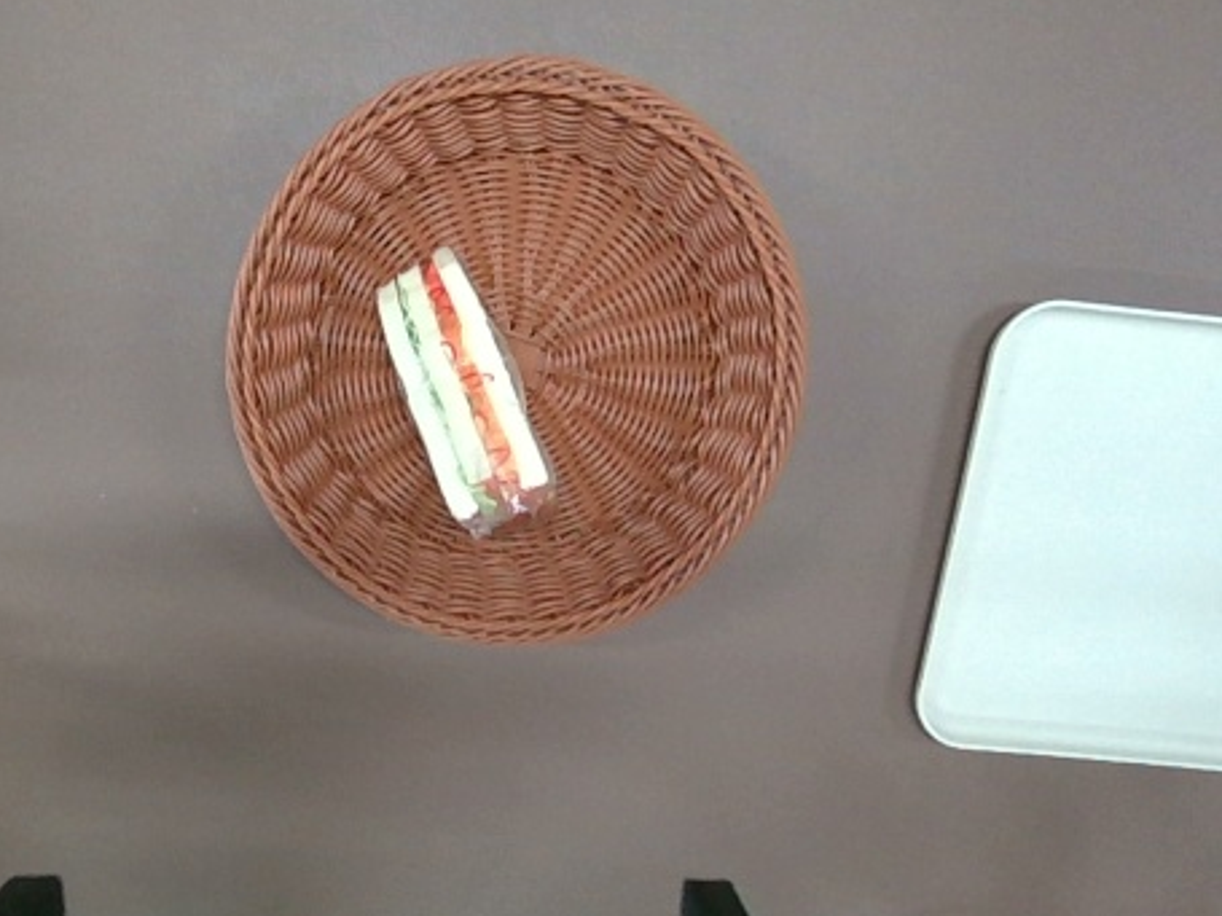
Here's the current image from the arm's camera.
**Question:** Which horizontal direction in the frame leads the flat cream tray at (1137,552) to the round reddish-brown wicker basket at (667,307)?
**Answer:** left

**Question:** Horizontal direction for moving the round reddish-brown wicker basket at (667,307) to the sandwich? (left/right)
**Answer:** left

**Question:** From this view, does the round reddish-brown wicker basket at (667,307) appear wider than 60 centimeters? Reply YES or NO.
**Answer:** NO

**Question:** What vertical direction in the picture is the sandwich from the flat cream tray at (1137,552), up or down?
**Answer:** up

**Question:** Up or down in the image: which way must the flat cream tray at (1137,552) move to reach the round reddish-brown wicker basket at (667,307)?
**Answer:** up

